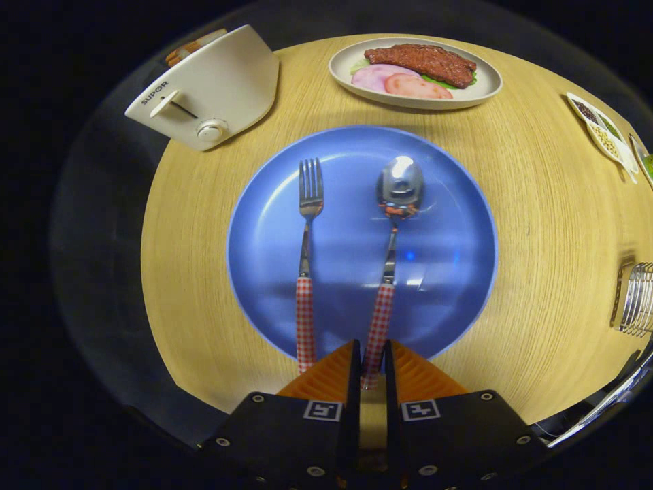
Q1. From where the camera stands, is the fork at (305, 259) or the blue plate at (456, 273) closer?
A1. the blue plate

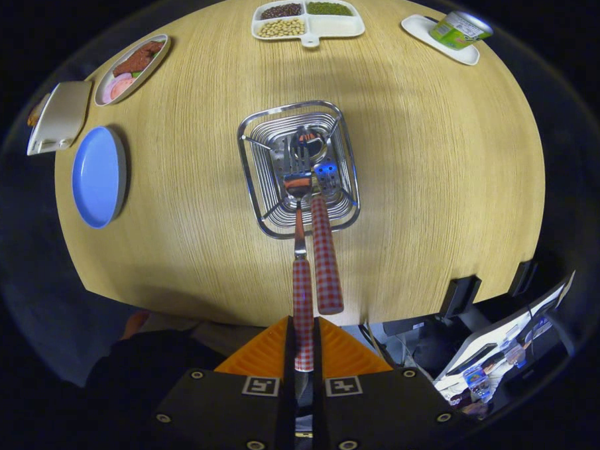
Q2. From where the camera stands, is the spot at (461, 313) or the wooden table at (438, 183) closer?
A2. the wooden table at (438, 183)

